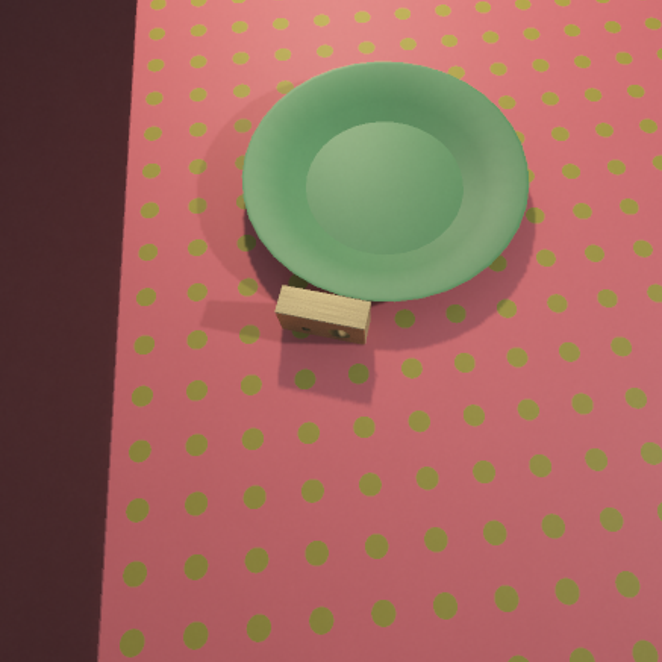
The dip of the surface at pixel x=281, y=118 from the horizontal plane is 24°.
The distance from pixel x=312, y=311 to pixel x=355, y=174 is 0.14 m.
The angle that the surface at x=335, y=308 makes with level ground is 0°.
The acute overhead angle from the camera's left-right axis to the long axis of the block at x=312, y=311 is 13°.
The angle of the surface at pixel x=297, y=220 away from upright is 69°.
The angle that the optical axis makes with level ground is 69°.
